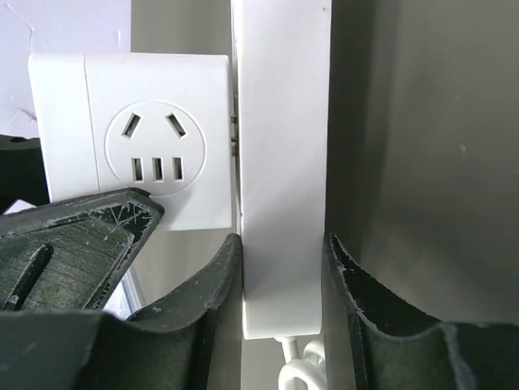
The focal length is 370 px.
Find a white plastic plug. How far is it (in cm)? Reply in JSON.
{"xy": [128, 120], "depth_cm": 11.4}
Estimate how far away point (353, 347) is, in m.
0.070
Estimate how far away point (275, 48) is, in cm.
11.8
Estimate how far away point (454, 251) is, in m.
0.119
